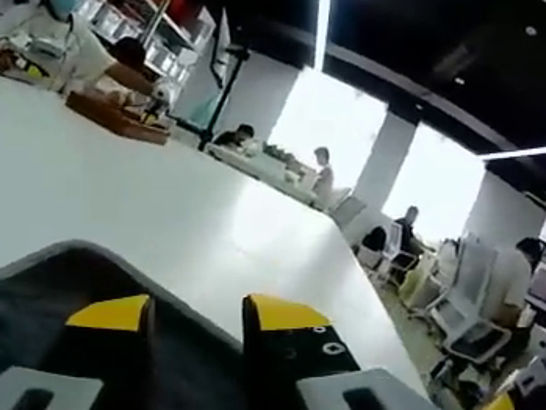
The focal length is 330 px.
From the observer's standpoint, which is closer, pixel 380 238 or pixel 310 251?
pixel 310 251

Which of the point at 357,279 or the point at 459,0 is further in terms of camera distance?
the point at 459,0

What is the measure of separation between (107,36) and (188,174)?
2.478m

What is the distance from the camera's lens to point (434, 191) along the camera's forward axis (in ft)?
18.791

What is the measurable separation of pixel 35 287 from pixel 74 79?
1377 millimetres

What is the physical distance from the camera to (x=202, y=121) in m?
1.902

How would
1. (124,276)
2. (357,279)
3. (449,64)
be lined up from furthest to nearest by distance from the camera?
(449,64) > (357,279) > (124,276)

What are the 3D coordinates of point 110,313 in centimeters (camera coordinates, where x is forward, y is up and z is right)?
(9.4, -3.7, -5.0)

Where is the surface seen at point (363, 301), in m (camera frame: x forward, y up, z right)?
(0.504, -0.155, 0.150)

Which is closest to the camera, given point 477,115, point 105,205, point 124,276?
point 124,276

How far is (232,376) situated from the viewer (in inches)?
7.33

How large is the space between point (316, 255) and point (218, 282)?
0.363m

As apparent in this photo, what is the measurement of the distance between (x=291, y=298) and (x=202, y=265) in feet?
0.367

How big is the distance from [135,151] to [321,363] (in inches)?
30.10

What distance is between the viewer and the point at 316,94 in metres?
5.752

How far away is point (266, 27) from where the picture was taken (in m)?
4.734

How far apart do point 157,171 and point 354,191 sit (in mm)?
5505

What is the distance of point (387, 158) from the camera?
19.081 ft

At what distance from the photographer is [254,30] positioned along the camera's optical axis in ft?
16.515

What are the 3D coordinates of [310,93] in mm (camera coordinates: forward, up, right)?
(5754, 1979, 733)

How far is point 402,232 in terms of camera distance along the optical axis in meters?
4.652

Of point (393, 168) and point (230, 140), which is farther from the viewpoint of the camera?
point (393, 168)

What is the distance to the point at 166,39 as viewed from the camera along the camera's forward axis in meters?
3.886
